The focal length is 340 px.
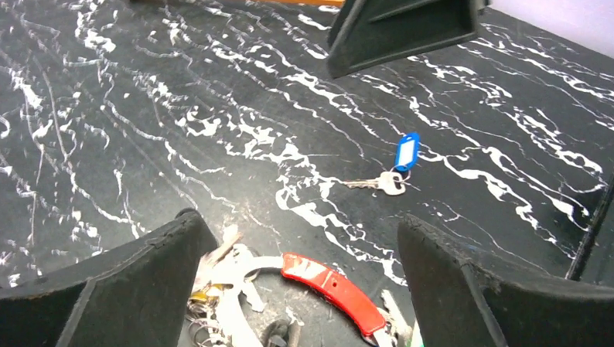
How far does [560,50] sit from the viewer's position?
1.629 ft

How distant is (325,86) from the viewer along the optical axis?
15.19 inches

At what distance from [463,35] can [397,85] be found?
9.36 inches

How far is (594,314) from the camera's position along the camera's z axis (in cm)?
4.9

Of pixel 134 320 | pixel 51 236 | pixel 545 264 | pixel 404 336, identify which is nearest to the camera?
pixel 134 320

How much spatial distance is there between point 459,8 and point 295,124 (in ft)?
0.646

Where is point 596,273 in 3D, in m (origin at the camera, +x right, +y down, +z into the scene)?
(0.237, 0.081, 0.269)

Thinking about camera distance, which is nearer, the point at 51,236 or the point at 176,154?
the point at 51,236

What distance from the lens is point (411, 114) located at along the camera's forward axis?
370 millimetres

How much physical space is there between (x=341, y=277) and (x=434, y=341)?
12.6 centimetres

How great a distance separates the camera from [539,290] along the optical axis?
0.209ft

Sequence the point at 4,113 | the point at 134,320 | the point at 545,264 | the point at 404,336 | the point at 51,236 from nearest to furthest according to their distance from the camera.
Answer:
the point at 134,320 → the point at 404,336 → the point at 51,236 → the point at 545,264 → the point at 4,113

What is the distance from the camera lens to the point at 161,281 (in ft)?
0.346

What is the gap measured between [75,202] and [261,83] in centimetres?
21.8

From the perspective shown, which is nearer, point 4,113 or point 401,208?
point 401,208

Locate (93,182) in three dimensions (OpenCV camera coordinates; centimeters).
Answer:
(-17.8, 0.7, 27.6)

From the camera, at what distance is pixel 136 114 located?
0.330 m

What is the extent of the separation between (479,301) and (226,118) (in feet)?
0.977

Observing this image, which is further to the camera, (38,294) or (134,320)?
(134,320)

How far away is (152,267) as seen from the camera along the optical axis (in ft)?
0.327

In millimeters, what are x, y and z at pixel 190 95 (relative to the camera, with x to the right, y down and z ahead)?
(-124, -83, 356)

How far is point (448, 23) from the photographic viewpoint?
6.86 inches

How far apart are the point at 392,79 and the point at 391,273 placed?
250 mm
